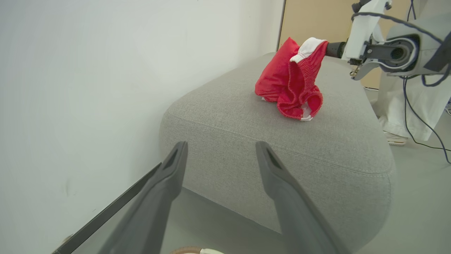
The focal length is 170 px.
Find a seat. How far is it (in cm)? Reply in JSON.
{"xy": [281, 148], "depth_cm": 31.8}
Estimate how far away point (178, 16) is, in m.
0.534
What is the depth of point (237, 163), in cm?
34.9
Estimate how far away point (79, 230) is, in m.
0.440
